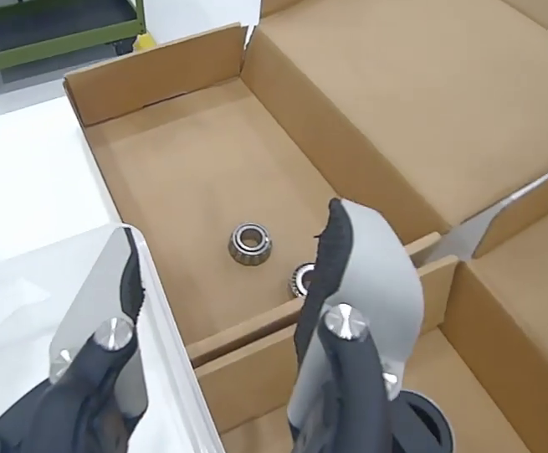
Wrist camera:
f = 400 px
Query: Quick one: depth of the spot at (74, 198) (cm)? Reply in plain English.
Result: Roughly 37.8 centimeters.
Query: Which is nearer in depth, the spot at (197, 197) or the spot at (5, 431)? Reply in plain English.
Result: It's the spot at (5, 431).
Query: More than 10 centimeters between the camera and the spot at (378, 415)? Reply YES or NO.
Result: NO
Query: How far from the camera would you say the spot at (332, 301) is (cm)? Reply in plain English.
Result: Around 9.4 centimeters.
